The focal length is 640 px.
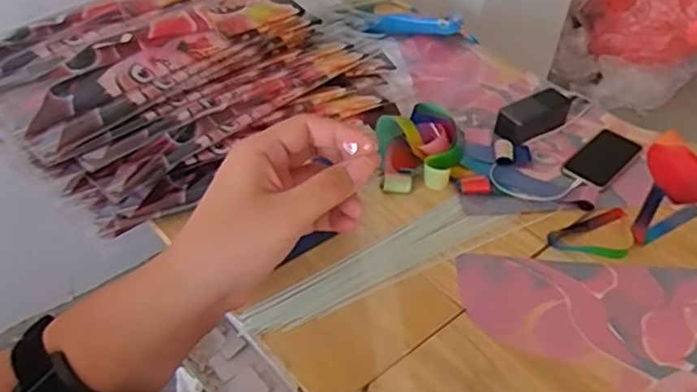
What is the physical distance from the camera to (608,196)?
0.98m

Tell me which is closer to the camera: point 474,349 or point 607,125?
point 474,349

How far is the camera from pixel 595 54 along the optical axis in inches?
81.62

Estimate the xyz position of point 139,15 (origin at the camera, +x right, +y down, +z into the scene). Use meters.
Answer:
(-0.338, -0.292, 1.031)

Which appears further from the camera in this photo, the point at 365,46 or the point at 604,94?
the point at 604,94

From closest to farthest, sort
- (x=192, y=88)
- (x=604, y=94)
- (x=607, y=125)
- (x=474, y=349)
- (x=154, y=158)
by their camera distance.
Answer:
(x=474, y=349), (x=154, y=158), (x=192, y=88), (x=607, y=125), (x=604, y=94)

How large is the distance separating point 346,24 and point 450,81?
22.2cm

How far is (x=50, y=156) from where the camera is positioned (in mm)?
857

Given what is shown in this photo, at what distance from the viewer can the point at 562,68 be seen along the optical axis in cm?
211.3

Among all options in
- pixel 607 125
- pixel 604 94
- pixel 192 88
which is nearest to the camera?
pixel 192 88

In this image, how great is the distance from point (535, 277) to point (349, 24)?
1.896 ft

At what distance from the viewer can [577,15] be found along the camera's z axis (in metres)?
2.09

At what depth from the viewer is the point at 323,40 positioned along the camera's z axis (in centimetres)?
113.8

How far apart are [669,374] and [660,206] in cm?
29.9

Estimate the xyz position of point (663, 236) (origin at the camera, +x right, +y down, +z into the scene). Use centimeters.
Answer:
(45.3, 5.9, 92.8)

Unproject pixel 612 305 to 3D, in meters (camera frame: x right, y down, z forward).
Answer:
(0.343, 0.142, 0.835)

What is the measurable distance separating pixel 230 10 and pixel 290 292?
1.651 feet

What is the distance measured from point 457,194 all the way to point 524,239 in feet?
0.39

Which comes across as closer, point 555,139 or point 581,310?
point 581,310

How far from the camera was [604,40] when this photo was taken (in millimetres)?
2055

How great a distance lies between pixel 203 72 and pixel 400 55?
0.37 meters

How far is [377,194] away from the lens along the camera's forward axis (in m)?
0.96

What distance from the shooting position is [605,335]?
31.63 inches
